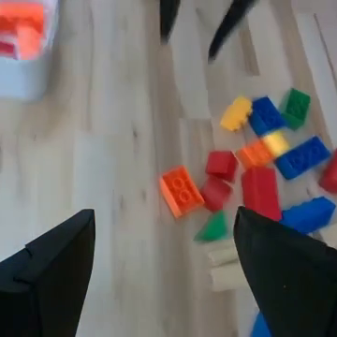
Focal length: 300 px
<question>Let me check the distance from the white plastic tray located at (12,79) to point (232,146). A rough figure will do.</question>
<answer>about 27 cm</answer>
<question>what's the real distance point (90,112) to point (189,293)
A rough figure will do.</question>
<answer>about 23 cm</answer>
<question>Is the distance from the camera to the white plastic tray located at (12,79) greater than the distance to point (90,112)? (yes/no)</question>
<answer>no</answer>
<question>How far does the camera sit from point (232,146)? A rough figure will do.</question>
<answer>about 40 cm</answer>
